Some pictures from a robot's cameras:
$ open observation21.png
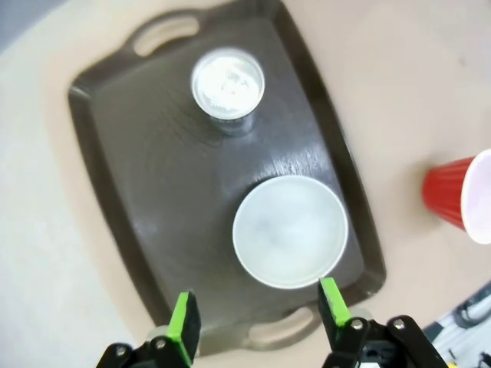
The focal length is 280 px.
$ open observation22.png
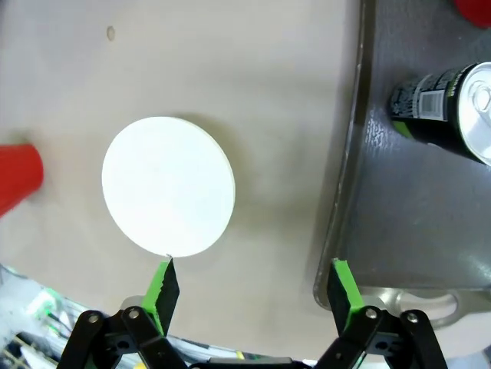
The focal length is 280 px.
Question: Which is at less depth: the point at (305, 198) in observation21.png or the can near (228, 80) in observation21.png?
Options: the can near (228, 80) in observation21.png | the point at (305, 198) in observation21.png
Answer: the can near (228, 80) in observation21.png

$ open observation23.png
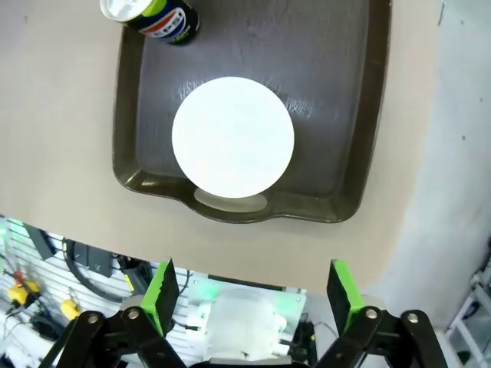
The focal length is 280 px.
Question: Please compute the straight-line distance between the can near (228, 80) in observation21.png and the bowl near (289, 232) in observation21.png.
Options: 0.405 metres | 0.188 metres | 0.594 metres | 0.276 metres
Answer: 0.188 metres

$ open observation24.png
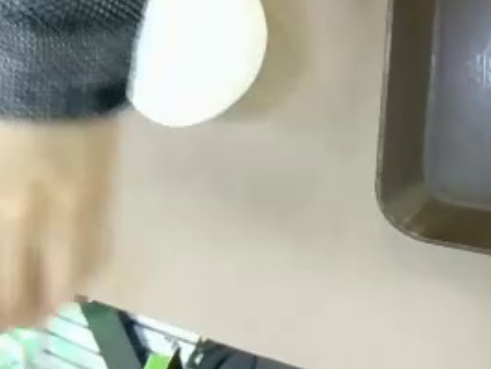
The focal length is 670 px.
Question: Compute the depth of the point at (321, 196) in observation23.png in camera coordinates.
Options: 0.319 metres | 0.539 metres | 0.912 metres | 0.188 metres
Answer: 0.319 metres

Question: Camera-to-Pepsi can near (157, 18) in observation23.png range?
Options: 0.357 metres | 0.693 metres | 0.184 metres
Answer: 0.184 metres

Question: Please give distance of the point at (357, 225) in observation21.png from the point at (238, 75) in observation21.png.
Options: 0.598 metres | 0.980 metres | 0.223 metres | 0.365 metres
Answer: 0.223 metres

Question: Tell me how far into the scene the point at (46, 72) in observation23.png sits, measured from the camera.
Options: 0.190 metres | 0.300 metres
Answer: 0.300 metres

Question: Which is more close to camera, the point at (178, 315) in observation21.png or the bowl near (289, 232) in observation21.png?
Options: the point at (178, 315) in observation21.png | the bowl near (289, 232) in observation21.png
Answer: the point at (178, 315) in observation21.png

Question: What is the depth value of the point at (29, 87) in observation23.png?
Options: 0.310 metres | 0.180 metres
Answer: 0.310 metres

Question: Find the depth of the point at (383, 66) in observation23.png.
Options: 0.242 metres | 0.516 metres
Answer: 0.242 metres

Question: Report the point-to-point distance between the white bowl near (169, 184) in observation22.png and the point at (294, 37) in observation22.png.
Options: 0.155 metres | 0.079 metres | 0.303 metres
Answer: 0.155 metres

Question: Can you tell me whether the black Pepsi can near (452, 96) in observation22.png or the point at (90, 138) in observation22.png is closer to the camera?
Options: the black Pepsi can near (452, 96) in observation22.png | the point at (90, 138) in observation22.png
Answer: the black Pepsi can near (452, 96) in observation22.png

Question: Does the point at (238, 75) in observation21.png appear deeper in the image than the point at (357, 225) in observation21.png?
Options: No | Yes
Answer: No

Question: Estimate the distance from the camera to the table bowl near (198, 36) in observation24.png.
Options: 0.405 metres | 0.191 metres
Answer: 0.405 metres

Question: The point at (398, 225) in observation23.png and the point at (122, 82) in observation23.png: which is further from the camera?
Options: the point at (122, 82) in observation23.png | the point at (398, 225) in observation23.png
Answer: the point at (398, 225) in observation23.png

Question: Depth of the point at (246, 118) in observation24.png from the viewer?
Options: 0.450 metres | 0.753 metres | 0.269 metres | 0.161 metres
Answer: 0.450 metres

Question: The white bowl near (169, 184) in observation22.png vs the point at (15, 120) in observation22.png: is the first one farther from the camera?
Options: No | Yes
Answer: No

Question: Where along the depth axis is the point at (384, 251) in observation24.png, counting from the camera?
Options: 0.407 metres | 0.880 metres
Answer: 0.407 metres

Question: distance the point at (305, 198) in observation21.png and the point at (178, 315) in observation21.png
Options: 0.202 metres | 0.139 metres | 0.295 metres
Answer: 0.202 metres

